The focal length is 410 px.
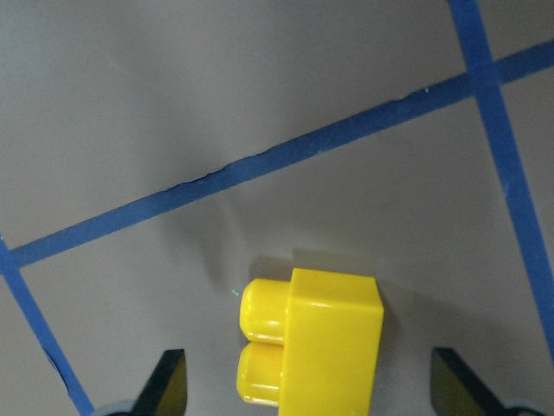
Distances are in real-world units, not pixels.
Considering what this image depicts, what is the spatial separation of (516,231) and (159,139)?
0.155 m

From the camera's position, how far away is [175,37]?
0.161m

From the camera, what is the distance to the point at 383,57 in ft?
0.510

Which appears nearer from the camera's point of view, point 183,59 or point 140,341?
point 183,59

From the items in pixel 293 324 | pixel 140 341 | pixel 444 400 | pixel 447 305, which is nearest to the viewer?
pixel 444 400

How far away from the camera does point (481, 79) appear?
0.154 m

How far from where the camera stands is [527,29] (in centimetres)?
14.9

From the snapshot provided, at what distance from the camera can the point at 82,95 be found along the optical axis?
17.0 cm

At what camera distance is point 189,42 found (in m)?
0.161

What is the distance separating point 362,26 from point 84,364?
0.207 m

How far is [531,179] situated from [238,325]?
0.467ft

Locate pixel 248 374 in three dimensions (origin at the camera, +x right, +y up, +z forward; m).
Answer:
(-0.015, -0.070, 0.169)

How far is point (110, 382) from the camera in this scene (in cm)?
20.9

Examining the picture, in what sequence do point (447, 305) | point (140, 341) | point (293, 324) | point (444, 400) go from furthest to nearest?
point (140, 341)
point (447, 305)
point (293, 324)
point (444, 400)

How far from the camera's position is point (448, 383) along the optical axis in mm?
119

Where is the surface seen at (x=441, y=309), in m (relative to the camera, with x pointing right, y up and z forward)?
(0.071, -0.046, 0.181)

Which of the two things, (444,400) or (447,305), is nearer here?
(444,400)

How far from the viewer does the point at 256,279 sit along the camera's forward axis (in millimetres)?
176

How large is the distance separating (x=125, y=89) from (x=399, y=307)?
15.2cm

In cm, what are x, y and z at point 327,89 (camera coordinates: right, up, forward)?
(1.7, 4.7, 16.1)

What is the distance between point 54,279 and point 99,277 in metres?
0.023

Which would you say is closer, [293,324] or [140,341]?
[293,324]

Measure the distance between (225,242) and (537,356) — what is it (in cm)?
15.0
